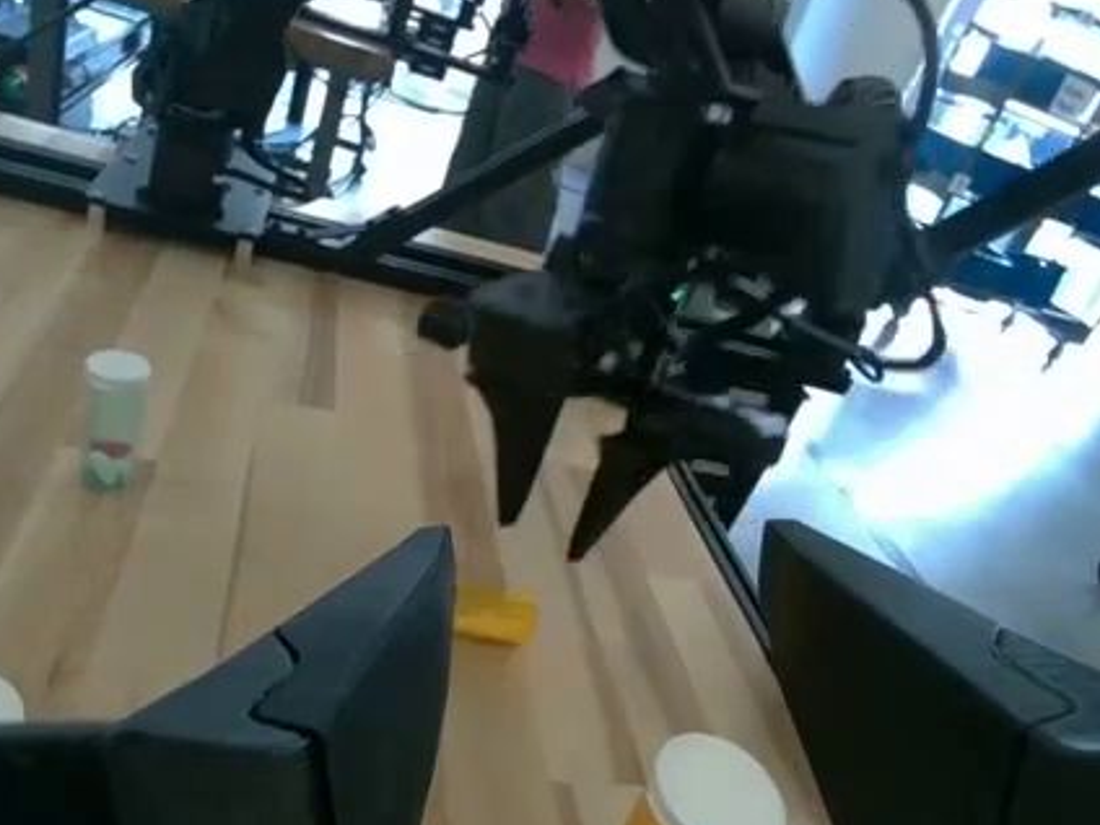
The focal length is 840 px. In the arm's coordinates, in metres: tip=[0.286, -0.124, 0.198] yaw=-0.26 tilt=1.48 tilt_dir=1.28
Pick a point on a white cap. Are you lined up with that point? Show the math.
White cap: at (714, 797)
Going straight down, the gripper lands: below the picture
Gap right in the picture ≈ 0.099 m
Gap up in the picture ≈ 0.098 m
Picture right, in the arm's axes = (cos(yaw), sin(yaw)) = (cos(-0.26), sin(-0.26)) = (0.966, -0.257)
Picture up, in the arm's axes = (-sin(yaw), cos(yaw)) = (0.257, 0.966)
Move = gap right × picture right + gap up × picture up = 0.099 × (0.966, -0.257) + 0.098 × (0.257, 0.966) = (0.121, 0.069) m
Goal = tip + move = (0.286, -0.124) + (0.121, 0.069) = (0.407, -0.055) m
Length of the move = √(0.121² + 0.069²) = 0.139 m
Lined up (within 0.02 m)? 0.139 ≥ 0.02, so no
